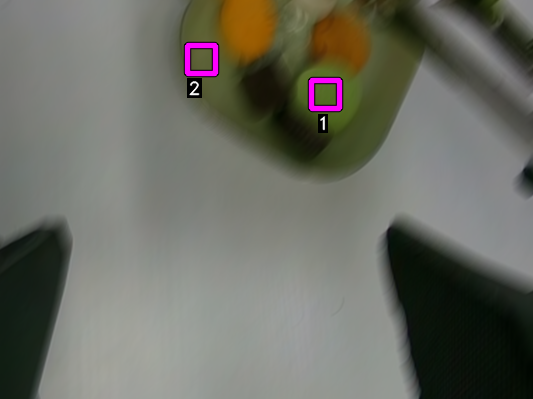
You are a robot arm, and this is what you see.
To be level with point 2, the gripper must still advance 17.7 centimeters.
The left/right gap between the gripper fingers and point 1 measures 6.5 centimeters right.
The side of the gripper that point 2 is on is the left.
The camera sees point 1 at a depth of 34.3 centimeters.
